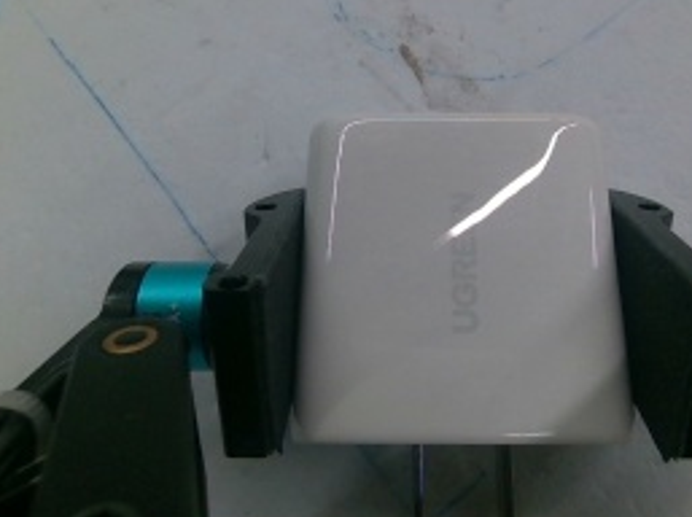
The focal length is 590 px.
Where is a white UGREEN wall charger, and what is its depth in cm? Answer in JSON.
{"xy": [464, 337], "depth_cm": 8.0}
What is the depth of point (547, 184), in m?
0.086
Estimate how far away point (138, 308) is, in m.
0.077
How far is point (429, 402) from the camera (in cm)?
7.8
